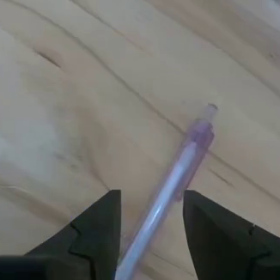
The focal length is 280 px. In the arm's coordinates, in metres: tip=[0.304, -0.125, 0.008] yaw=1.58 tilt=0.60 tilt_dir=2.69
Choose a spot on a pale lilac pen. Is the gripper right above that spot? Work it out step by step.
Pale lilac pen: pixel (181, 167)
Going straight down, the gripper lands at: (134, 199)
Offset right in the picture ≈ 0.025 m
Offset up in the picture ≈ 0.016 m
Picture right, in the arm's axes = (cos(yaw), sin(yaw)) = (cos(1.58), sin(1.58)) = (-0.009, 1.000)
Picture up, in the arm's axes = (-sin(yaw), cos(yaw)) = (-1.000, -0.009)
Move = offset right × picture right + offset up × picture up = 0.025 × (-0.009, 1.000) + 0.016 × (-1.000, -0.009) = (-0.016, 0.025) m
New position = tip + move = (0.304, -0.125) + (-0.016, 0.025) = (0.288, -0.100) m
Length of the move = √((-0.016)² + 0.025²) = 0.030 m
Lined up (within 0.02 m)? 0.030 ≥ 0.02, so no
